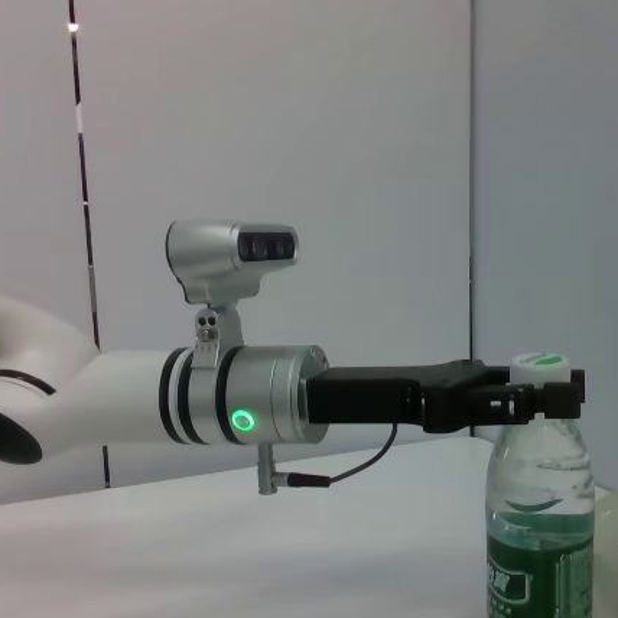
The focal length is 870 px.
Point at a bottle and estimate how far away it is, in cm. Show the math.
Position in the image: (540, 480)
Edge pixels: (488, 548), (592, 548)
Size in pixels = 592 - 488 = 104 px
Actual size ≈ 5.7 cm
Distance = focal length · actual size / size in pixels = 870 · 5.7 / 104 = 47.7 cm
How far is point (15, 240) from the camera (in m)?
0.823
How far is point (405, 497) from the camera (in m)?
0.822
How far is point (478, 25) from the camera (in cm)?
95.2
